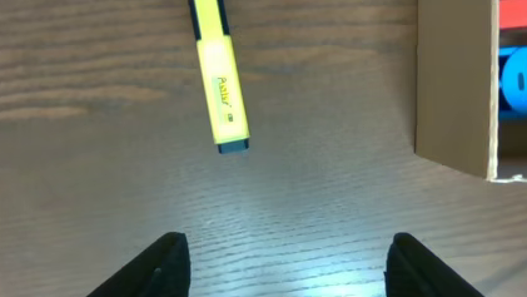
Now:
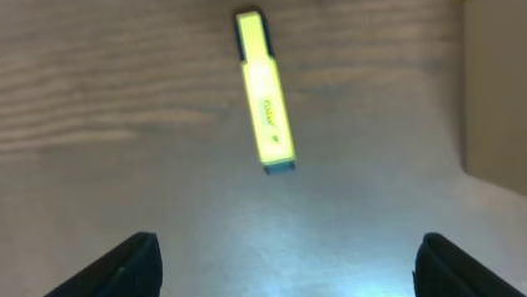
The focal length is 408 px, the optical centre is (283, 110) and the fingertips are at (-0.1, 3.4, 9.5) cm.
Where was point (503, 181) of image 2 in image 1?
[448, 160]
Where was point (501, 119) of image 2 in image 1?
[449, 101]
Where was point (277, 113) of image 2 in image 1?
[232, 92]
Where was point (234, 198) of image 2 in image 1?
[187, 178]
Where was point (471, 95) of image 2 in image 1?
[422, 78]
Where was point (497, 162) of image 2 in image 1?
[443, 142]
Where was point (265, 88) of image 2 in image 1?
[220, 66]
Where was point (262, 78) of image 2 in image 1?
[217, 56]
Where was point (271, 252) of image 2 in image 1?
[224, 231]
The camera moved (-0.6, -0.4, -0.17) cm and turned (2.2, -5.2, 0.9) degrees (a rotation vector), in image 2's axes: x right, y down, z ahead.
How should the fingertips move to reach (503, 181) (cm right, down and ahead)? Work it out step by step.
In image 1: (448, 160)
Lens distortion: small
Without the rotation = (448, 160) rotated by (-2.2, 5.2, -0.9) degrees = (495, 175)
Parallax in x = 495 - 503 = -8 px, too small to triangulate
Depth ≈ 26.1 cm
Right of the camera = (x - centre x) * depth / focal length = (503 - 283) * 26.1 / 408 = 14.1 cm
Down from the camera = (y - centre y) * depth / focal length = (181 - 110) * 26.1 / 408 = 4.5 cm
Offset = (right, down, depth) - fingertips = (14.1, 4.5, 26.1) - (-0.1, 3.4, 9.5) = (14.2, 1.1, 16.6) cm
Between the fingers? no
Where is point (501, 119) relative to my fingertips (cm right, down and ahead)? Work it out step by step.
In image 1: (449, 101)
Lens distortion: small
Without the rotation = (449, 101) rotated by (-2.2, 5.2, -0.9) degrees = (494, 114)
Parallax in x = 494 - 501 = -7 px, too small to triangulate
Depth ≈ 26.1 cm
Right of the camera = (x - centre x) * depth / focal length = (501 - 283) * 26.1 / 408 = 13.9 cm
Down from the camera = (y - centre y) * depth / focal length = (119 - 110) * 26.1 / 408 = 0.6 cm
Offset = (right, down, depth) - fingertips = (13.9, 0.6, 26.1) - (-0.1, 3.4, 9.5) = (14.0, -2.8, 16.6) cm
Between the fingers? no
